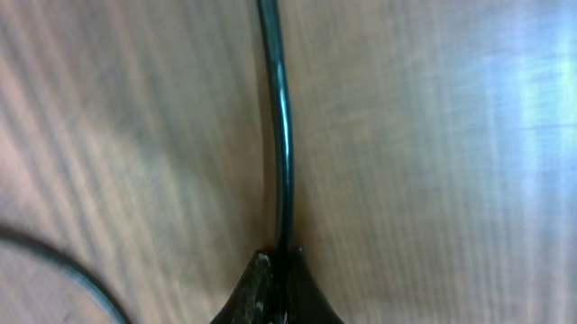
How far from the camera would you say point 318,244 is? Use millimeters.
93 mm
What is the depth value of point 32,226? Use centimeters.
11.2 cm
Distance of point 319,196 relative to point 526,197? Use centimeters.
5.5 cm
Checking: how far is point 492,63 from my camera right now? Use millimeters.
68 mm
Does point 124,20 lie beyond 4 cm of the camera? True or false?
True
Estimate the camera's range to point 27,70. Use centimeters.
9.0 cm
